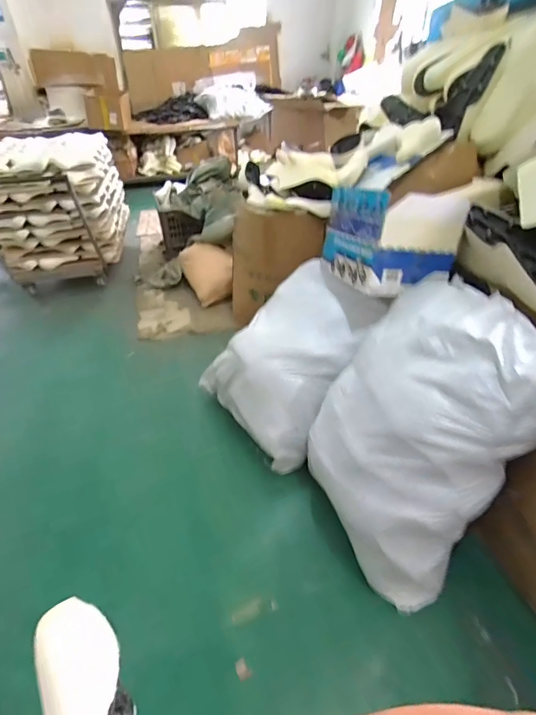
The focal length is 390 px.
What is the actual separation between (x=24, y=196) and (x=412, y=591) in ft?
9.370

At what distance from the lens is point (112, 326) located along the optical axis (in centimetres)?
274.8

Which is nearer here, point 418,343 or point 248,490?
point 418,343

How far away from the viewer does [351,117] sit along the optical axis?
2.497 metres

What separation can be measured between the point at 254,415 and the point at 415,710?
4.039 feet

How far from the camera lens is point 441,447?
1.055 m

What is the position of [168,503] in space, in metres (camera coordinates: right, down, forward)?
(-0.331, 0.487, 1.300)

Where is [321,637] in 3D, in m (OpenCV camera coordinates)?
(0.157, 0.813, 1.130)

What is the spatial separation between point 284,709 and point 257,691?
0.080 metres

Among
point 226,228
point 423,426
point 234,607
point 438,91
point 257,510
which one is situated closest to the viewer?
point 423,426

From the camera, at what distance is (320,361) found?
145.4cm

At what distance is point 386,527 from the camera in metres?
1.115

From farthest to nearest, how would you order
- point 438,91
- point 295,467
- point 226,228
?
point 226,228 > point 438,91 > point 295,467

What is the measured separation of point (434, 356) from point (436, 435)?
0.215 meters

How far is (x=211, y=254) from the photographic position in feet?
8.512

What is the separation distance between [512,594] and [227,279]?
2061 mm

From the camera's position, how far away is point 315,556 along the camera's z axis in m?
1.230

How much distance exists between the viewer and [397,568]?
116.0cm

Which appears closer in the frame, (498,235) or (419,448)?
(419,448)

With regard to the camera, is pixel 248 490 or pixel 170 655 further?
pixel 248 490

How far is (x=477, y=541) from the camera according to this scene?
1.262m

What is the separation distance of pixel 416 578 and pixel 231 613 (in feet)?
1.868

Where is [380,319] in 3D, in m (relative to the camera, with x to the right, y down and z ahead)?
(0.388, -0.132, 1.347)
